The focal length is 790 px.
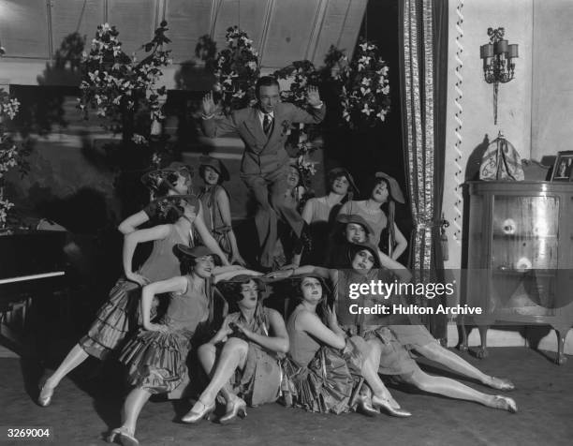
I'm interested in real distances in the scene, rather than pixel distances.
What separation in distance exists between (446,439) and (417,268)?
7.00 ft

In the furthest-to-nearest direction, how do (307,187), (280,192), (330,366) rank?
(307,187) → (280,192) → (330,366)

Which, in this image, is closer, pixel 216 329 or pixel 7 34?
pixel 216 329

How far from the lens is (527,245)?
248 inches

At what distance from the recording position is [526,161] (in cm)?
662

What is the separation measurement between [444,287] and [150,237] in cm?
253

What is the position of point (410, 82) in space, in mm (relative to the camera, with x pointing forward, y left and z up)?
(6074, -959, 1082)

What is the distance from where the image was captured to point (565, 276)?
6219 millimetres

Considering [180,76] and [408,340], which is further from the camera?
[180,76]

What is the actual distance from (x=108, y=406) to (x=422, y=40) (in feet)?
11.6

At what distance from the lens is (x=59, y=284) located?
20.9ft

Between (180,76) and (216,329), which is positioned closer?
(216,329)

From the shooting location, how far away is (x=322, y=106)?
6016 mm

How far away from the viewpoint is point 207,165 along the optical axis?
601cm

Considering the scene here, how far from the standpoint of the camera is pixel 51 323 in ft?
22.6

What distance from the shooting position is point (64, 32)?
25.7ft

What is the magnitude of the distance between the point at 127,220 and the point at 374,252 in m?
1.62

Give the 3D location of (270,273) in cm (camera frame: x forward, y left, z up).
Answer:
(532, 11, -34)

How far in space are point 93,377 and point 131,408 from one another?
1297mm

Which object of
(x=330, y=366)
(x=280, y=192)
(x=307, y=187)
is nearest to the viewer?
(x=330, y=366)

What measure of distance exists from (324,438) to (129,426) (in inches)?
40.6

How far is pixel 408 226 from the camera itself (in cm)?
640

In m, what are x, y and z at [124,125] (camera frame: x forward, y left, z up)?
(7.08, 1.46, 0.88)
